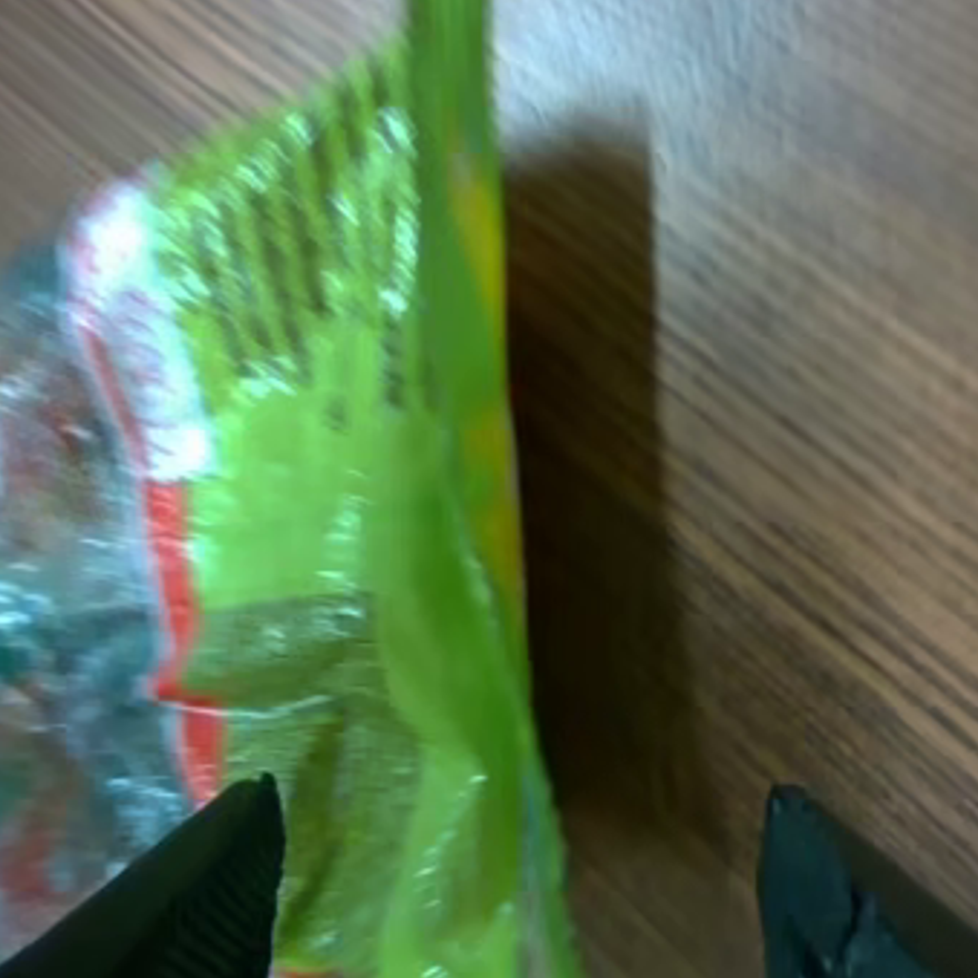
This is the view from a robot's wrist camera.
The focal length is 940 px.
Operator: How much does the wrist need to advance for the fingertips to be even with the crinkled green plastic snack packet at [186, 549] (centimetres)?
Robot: 4.8cm
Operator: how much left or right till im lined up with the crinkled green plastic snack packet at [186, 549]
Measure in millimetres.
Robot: left 49mm
